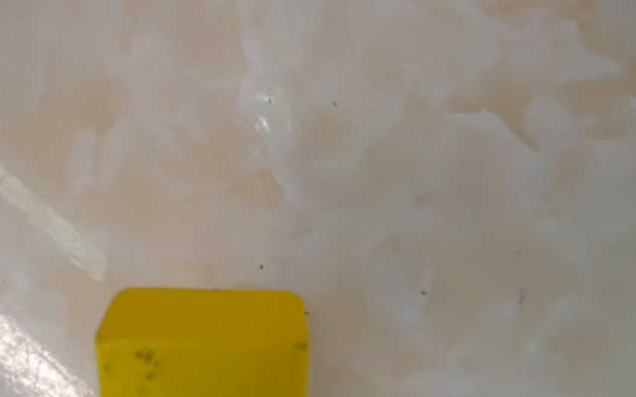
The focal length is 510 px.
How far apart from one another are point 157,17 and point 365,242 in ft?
0.261

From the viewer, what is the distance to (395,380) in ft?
0.517

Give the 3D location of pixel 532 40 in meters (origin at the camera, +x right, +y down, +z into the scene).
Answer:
(0.055, -0.038, 0.151)

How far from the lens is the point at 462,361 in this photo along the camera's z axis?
0.532 ft

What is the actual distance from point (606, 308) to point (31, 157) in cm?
17.4

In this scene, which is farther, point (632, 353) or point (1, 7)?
point (632, 353)

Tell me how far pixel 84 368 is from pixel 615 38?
170 mm

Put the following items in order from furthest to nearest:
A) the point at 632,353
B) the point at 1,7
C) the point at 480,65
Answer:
the point at 632,353
the point at 480,65
the point at 1,7

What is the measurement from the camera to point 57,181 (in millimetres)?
125

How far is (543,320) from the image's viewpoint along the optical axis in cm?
16.6

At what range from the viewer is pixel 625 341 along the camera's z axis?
0.572ft

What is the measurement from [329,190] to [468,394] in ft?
0.251

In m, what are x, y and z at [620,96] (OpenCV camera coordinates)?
(0.081, -0.025, 0.160)

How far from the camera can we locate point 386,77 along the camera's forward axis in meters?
0.143

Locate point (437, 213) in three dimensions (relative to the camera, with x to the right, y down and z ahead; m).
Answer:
(0.032, 0.005, 0.152)

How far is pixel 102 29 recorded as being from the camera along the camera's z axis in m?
0.123

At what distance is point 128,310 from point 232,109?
0.077 m

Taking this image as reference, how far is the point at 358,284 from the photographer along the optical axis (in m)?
0.150

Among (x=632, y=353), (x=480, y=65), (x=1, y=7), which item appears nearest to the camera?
(x=1, y=7)

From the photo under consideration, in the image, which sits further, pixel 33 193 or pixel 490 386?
pixel 490 386

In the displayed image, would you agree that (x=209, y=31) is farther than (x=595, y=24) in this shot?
No

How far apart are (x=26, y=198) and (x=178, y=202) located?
0.133 ft

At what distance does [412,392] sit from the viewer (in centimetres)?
16.0
